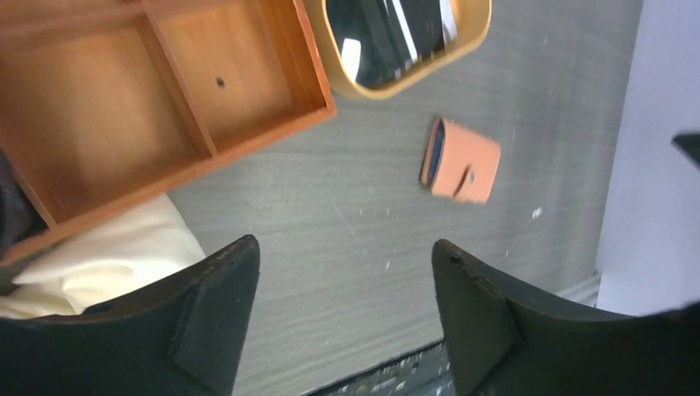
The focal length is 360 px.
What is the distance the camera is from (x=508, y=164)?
1.567 feet

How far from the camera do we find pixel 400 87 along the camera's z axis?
0.958ft

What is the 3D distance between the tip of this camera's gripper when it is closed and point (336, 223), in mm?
177

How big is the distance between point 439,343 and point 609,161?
1.705 ft

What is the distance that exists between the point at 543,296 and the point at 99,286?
216 millimetres

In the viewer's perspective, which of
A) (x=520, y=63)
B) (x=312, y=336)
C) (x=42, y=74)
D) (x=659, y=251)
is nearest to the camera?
(x=42, y=74)

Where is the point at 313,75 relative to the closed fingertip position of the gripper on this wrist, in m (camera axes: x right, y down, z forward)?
(-0.022, -0.101, 0.088)

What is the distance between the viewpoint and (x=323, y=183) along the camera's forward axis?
31.1 centimetres

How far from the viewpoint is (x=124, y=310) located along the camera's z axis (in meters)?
0.07

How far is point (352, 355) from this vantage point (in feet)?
1.20

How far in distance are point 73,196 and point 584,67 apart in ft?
2.22

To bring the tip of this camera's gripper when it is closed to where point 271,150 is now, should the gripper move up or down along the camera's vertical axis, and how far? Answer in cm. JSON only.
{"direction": "up", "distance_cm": 5.7}

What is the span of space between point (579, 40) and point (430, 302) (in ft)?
1.50

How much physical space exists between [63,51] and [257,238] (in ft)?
0.55

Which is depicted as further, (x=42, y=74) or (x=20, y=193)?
(x=42, y=74)

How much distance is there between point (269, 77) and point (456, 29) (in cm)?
20.3

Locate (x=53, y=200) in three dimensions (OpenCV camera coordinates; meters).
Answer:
(-0.148, 0.000, 0.176)

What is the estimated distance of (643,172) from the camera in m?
0.68

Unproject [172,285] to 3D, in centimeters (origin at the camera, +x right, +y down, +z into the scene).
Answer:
(-4.5, 2.2, 9.0)

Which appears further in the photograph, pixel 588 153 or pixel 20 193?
pixel 588 153

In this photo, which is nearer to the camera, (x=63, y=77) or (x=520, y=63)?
(x=63, y=77)

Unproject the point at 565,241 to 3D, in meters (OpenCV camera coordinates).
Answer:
(0.382, 0.073, 0.626)

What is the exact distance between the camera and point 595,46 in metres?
0.57

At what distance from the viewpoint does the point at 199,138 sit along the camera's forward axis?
0.21 m

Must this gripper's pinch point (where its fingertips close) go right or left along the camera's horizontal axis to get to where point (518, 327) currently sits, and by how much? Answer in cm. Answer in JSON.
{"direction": "right", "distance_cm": 3.7}

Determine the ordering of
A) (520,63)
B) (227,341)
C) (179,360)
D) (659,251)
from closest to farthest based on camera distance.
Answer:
(179,360), (227,341), (520,63), (659,251)

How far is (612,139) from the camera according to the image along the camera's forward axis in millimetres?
675
